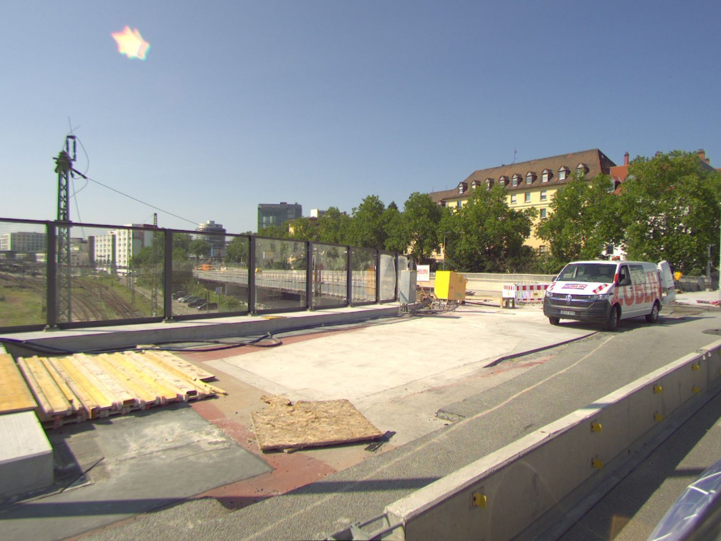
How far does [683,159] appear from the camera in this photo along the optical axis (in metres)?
54.8

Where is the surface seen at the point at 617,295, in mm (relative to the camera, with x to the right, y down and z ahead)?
(7033, 645, 12556)

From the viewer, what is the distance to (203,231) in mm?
9519

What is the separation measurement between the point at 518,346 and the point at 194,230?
7.23 m

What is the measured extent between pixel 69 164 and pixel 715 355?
67.4 feet

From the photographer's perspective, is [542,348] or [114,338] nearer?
[114,338]

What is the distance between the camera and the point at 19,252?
23.8ft

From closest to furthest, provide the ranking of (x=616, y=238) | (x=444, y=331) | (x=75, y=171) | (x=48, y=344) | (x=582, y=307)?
1. (x=48, y=344)
2. (x=444, y=331)
3. (x=582, y=307)
4. (x=75, y=171)
5. (x=616, y=238)

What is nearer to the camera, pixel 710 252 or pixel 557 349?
pixel 557 349

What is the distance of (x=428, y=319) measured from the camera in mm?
13519

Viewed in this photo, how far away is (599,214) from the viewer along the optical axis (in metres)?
60.8

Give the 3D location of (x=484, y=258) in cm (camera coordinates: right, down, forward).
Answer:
(2012, -194, 7389)

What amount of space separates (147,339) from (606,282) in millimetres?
11918

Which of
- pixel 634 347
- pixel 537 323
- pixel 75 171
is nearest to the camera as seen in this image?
pixel 634 347

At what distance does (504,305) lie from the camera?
21.4m

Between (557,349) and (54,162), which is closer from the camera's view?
(557,349)

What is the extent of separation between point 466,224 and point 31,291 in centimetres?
7170

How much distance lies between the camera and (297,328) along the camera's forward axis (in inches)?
405

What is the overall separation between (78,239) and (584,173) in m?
70.0

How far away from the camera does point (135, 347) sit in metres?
7.62

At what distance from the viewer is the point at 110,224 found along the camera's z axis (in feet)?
26.7

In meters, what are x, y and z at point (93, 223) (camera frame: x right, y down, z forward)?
(-4.87, -0.82, 7.95)

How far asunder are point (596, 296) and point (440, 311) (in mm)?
5232
